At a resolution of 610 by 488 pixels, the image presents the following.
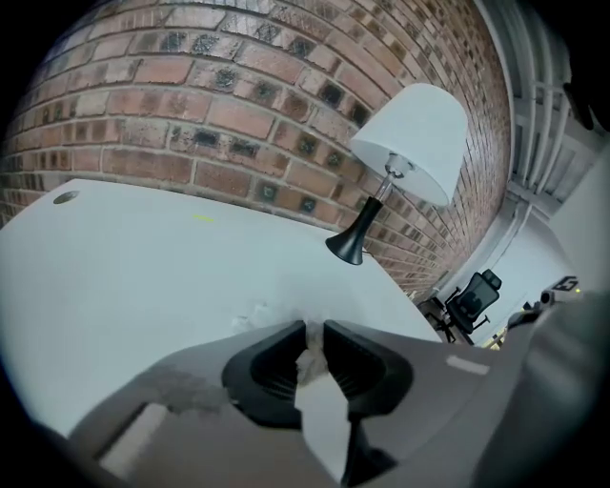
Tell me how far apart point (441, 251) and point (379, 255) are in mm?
768

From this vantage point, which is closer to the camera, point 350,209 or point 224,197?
point 224,197

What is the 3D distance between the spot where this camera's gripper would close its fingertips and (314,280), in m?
0.09

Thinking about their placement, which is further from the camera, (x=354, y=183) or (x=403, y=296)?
(x=354, y=183)

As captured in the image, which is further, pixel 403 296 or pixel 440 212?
pixel 440 212

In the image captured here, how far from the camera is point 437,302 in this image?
7.004 ft

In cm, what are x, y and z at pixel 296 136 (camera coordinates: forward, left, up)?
(23.9, 2.6, 22.1)

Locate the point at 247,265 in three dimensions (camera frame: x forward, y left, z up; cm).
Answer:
(16.6, 7.7, -2.0)

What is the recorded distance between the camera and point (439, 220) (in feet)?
1.99

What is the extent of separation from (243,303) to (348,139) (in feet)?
1.19

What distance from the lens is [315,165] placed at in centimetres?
28.6

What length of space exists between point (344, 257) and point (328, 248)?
0.04 metres

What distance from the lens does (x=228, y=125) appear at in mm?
187

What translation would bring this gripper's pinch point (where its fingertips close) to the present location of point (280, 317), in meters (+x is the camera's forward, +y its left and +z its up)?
(0.022, 0.037, -0.014)

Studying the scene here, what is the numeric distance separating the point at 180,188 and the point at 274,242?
0.753 ft

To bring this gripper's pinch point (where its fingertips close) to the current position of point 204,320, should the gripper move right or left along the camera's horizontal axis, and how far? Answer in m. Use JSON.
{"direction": "left", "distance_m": 0.094}

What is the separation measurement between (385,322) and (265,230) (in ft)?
0.82

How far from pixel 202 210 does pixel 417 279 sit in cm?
136.8

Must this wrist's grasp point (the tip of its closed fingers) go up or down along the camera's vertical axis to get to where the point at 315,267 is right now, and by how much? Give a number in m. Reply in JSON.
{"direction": "up", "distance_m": 0.025}

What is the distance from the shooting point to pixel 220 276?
13.5 centimetres

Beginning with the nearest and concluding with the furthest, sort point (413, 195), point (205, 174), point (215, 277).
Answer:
1. point (215, 277)
2. point (205, 174)
3. point (413, 195)

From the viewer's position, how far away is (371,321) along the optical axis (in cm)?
17.6

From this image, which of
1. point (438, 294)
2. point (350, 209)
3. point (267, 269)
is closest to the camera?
point (267, 269)

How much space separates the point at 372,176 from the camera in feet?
1.13

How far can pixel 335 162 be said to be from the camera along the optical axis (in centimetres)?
29.5

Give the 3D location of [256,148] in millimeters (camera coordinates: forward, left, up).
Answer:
(231, 101, 192)

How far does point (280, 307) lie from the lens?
0.14m
